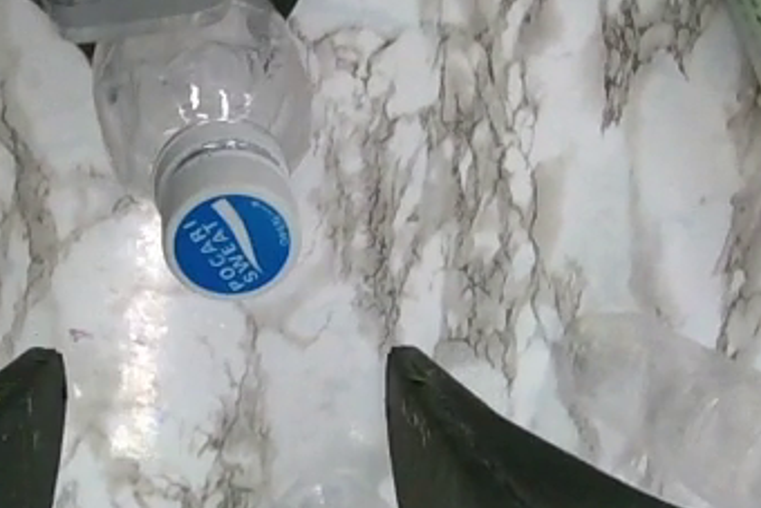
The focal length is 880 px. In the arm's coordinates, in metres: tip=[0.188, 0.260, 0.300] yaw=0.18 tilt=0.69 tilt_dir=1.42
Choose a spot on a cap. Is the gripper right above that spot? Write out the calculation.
Cap: at (224, 200)
Going straight down, the gripper lands at: (92, 165)
Offset right in the picture ≈ 0.008 m
Offset up in the picture ≈ 0.023 m, after correcting for the viewing angle (in raw pixels, the point is below the landing spot)
Picture right, in the arm's axes = (cos(yaw), sin(yaw)) = (cos(0.18), sin(0.18)) = (0.984, 0.179)
Picture up, in the arm's axes = (-sin(yaw), cos(yaw)) = (-0.179, 0.984)
Move = offset right × picture right + offset up × picture up = 0.008 × (0.984, 0.179) + 0.023 × (-0.179, 0.984) = (0.004, 0.024) m
Goal = tip + move = (0.188, 0.260) + (0.004, 0.024) = (0.192, 0.284) m
Distance to move = √(0.004² + 0.024²) = 0.024 m
Lined up (within 0.02 m)? 0.024 ≥ 0.02, so no
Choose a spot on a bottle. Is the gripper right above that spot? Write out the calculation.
Bottle: at (204, 99)
Going straight down, the gripper lands at: (92, 165)
Offset right in the picture ≈ 0.011 m
Offset up in the picture ≈ 0.042 m
Picture right, in the arm's axes = (cos(yaw), sin(yaw)) = (cos(0.18), sin(0.18)) = (0.984, 0.179)
Picture up, in the arm's axes = (-sin(yaw), cos(yaw)) = (-0.179, 0.984)
Move = offset right × picture right + offset up × picture up = 0.011 × (0.984, 0.179) + 0.042 × (-0.179, 0.984) = (0.003, 0.043) m
Goal = tip + move = (0.188, 0.260) + (0.003, 0.043) = (0.191, 0.303) m
Distance to move = √(0.003² + 0.043²) = 0.043 m
Lined up (within 0.02 m)? 0.043 ≥ 0.02, so no
